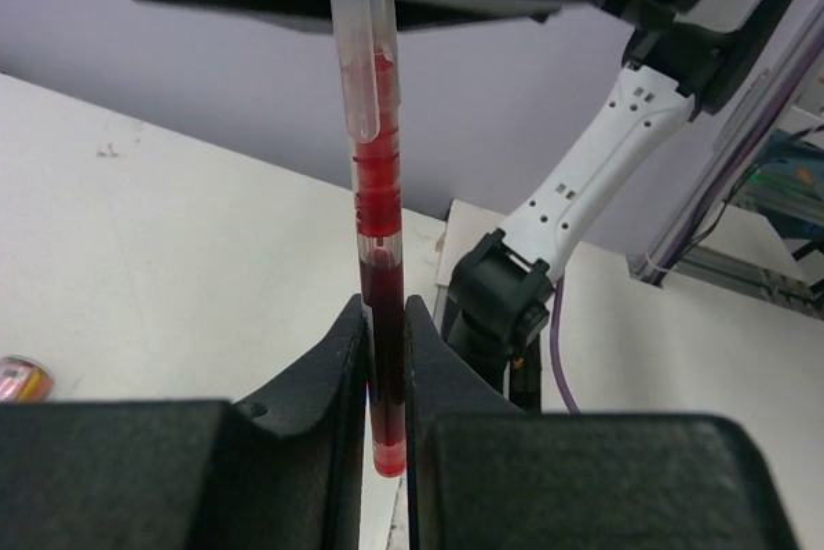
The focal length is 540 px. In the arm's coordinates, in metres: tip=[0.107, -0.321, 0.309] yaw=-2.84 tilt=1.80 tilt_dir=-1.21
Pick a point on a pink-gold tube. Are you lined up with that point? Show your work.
Pink-gold tube: at (8, 379)
Going straight down, the gripper lands at: (384, 333)
Gap right in the picture ≈ -0.216 m
Gap up in the picture ≈ 0.145 m (as if seen from straight overhead; perspective puts the point's pixel below the landing spot)
Picture right, in the arm's axes = (cos(yaw), sin(yaw)) = (cos(-2.84), sin(-2.84)) = (-0.955, -0.297)
Picture up, in the arm's axes = (-sin(yaw), cos(yaw)) = (0.297, -0.955)
Move = gap right · picture right + gap up · picture up = -0.216 · (-0.955, -0.297) + 0.145 · (0.297, -0.955) = (0.249, -0.074) m
New position = tip + move = (0.107, -0.321) + (0.249, -0.074) = (0.356, -0.395) m
Length of the move = √(0.249² + (-0.074)²) = 0.260 m
Lined up (within 0.02 m)? 0.260 ≥ 0.02, so no
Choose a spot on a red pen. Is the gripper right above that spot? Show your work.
Red pen: at (379, 200)
Going straight down, the gripper lands at: (384, 333)
Gap right in the picture ≈ -0.012 m
Gap up in the picture ≈ -0.015 m (as if seen from straight overhead; perspective puts the point's pixel above the landing spot)
Picture right, in the arm's axes = (cos(yaw), sin(yaw)) = (cos(-2.84), sin(-2.84)) = (-0.955, -0.297)
Picture up, in the arm's axes = (-sin(yaw), cos(yaw)) = (0.297, -0.955)
Move = gap right · picture right + gap up · picture up = -0.012 · (-0.955, -0.297) + (-0.015) · (0.297, -0.955) = (0.007, 0.018) m
New position = tip + move = (0.107, -0.321) + (0.007, 0.018) = (0.114, -0.303) m
Length of the move = √(0.007² + 0.018²) = 0.019 m
Lined up (within 0.02 m)? 0.019 < 0.02, so yes
